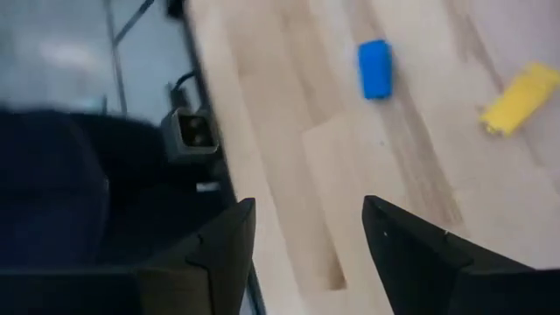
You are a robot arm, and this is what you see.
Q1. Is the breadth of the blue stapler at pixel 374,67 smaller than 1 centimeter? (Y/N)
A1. N.

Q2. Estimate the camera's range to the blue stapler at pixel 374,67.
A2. Approx. 19.0 centimeters.

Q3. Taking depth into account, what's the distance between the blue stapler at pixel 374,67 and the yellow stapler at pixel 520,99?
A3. Approx. 8.2 centimeters.

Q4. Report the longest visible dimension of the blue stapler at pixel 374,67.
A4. Approx. 3.9 centimeters.

